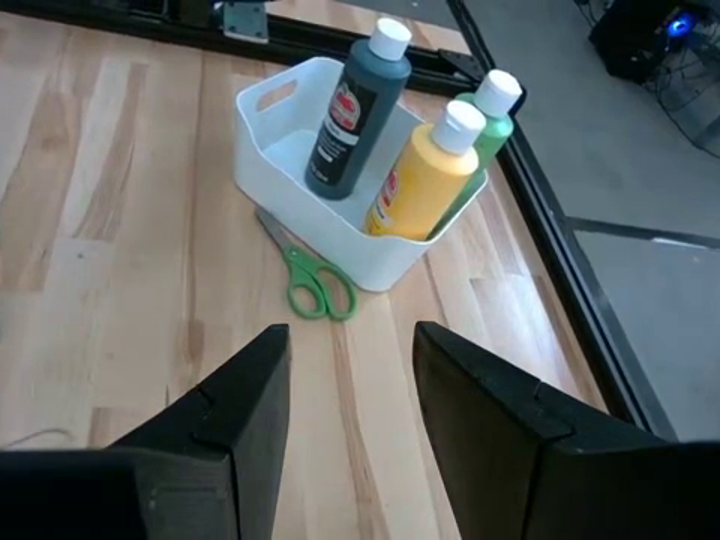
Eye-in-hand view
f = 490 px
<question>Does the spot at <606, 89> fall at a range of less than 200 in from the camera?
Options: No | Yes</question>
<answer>Yes</answer>
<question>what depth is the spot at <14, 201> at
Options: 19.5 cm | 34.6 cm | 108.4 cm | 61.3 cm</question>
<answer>34.6 cm</answer>
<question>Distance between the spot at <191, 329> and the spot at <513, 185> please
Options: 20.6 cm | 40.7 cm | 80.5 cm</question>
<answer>40.7 cm</answer>
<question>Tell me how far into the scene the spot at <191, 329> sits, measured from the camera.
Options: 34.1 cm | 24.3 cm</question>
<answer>34.1 cm</answer>
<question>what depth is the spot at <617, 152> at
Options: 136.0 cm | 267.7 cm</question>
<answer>267.7 cm</answer>
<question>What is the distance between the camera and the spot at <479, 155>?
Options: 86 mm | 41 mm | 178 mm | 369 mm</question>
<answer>369 mm</answer>
